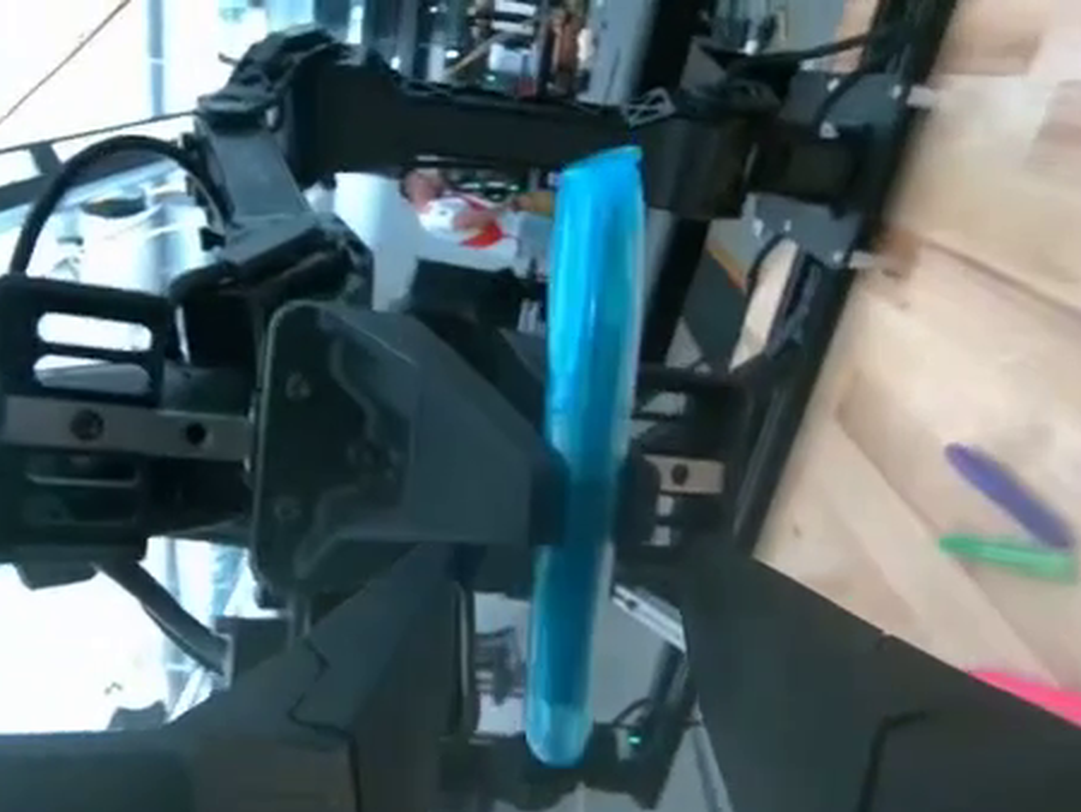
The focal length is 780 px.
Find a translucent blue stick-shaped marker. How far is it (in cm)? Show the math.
Location: (599, 205)
Edges: (567, 766), (603, 152)
Size in pixels = sqrt((603 - 567)^2 + (766 - 152)^2) = 615 px
Physical size: about 8.4 cm
Distance = focal length * physical size / size in pixels = 780 * 8.4 / 615 = 10.7 cm
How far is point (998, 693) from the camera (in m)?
0.065
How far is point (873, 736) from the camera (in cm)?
6.3
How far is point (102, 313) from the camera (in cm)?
16.7
